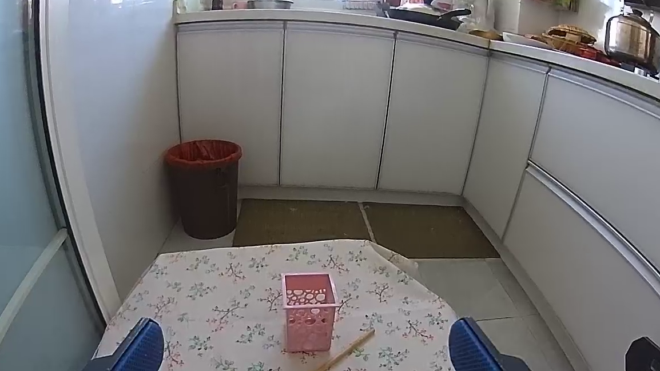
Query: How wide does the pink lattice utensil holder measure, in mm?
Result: 73 mm
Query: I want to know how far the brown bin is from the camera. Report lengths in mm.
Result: 1069 mm
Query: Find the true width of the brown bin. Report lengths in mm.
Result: 230 mm
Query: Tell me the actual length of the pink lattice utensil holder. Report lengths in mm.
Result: 122 mm
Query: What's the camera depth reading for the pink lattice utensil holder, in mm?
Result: 496 mm
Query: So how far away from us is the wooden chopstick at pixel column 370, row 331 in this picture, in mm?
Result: 559 mm
